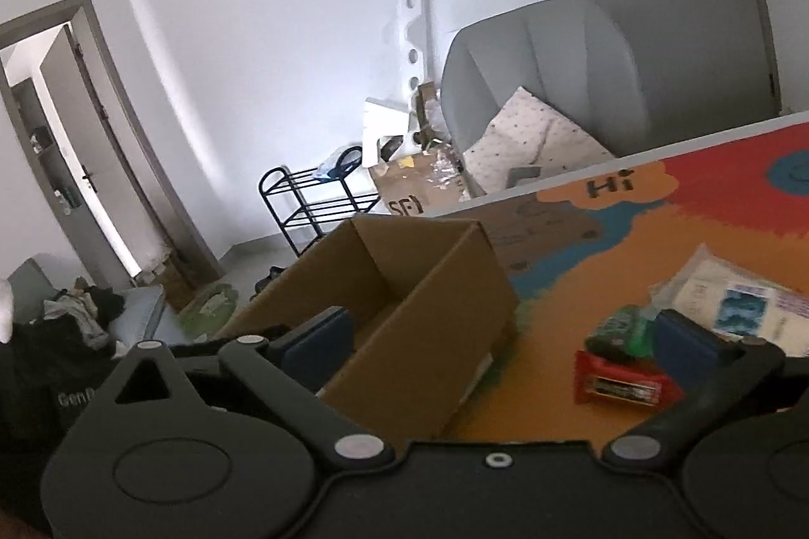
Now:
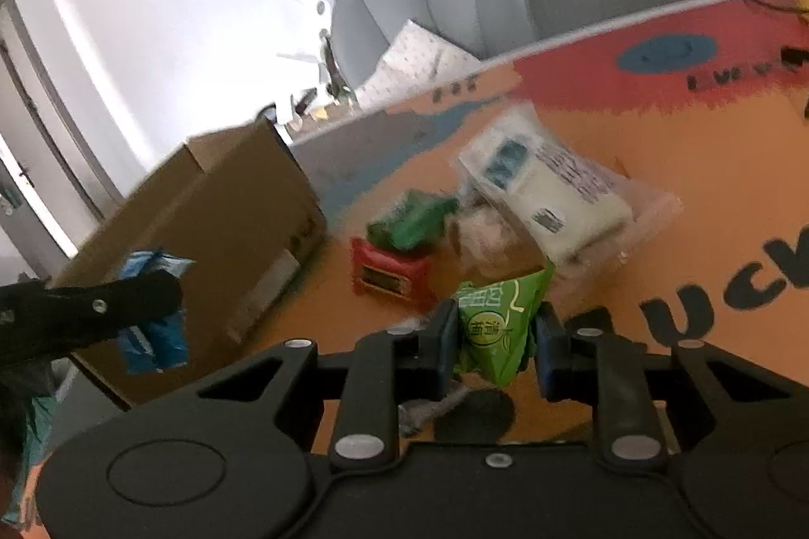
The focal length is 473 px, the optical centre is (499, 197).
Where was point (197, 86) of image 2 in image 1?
[279, 119]
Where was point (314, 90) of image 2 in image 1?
[400, 137]
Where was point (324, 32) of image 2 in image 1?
[415, 80]
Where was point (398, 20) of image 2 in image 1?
[509, 85]
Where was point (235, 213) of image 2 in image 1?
[453, 317]
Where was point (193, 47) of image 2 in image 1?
[278, 80]
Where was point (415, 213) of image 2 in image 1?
[641, 332]
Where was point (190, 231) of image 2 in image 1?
[414, 336]
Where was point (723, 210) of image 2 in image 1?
out of view
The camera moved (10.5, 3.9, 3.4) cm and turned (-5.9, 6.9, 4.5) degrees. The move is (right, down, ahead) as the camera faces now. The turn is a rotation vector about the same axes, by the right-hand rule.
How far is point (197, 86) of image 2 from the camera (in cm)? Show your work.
Same point in image 1: (279, 119)
Lens distortion: too large to triangulate
Depth ≈ 197.9 cm
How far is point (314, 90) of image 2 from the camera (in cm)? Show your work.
Same point in image 1: (400, 137)
Lens distortion: too large to triangulate
Depth ≈ 178.5 cm
